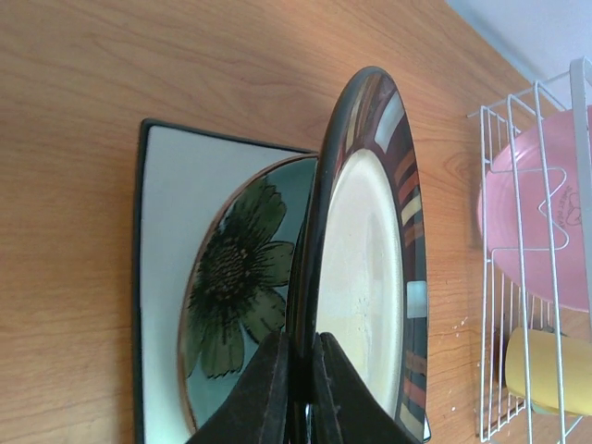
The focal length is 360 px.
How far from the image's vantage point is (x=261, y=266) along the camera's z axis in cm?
19.5

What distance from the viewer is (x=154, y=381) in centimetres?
15.4

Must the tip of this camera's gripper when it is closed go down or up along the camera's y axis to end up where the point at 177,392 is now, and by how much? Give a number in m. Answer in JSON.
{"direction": "down", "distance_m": 0.040}

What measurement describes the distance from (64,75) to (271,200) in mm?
111

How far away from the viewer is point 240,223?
0.591 feet

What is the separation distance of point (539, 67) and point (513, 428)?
52.6 centimetres

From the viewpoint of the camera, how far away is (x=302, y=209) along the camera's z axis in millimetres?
217

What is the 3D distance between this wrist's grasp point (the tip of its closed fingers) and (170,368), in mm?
87

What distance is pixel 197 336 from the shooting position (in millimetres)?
160

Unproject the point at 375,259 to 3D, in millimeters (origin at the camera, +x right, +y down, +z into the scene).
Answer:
(44, 19, 192)

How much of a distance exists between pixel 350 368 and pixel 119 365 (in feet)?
0.447

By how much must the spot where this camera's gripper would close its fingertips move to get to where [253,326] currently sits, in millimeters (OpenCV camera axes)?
(-22, 19, 94)

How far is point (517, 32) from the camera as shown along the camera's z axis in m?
0.485

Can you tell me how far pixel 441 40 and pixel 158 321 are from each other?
41.1 cm

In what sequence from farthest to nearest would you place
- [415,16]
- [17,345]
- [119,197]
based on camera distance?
[415,16] > [119,197] > [17,345]

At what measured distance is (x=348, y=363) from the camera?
7.3 cm

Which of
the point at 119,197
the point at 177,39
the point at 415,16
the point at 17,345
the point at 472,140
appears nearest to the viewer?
the point at 17,345

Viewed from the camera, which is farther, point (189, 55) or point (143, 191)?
point (189, 55)

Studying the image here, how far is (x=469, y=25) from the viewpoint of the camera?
450mm

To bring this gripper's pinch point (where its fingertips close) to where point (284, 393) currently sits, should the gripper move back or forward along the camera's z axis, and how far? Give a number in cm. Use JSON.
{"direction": "back", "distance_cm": 2.8}

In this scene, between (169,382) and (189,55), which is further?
(189,55)

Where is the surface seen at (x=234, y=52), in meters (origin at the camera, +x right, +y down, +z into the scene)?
(-0.036, -0.104, 0.219)

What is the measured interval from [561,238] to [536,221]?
1.12 inches

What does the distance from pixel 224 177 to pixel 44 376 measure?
115mm

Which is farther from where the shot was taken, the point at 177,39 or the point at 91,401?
the point at 177,39

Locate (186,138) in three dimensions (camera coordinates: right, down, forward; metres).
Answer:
(-0.050, -0.040, 0.168)

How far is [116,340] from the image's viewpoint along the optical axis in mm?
165
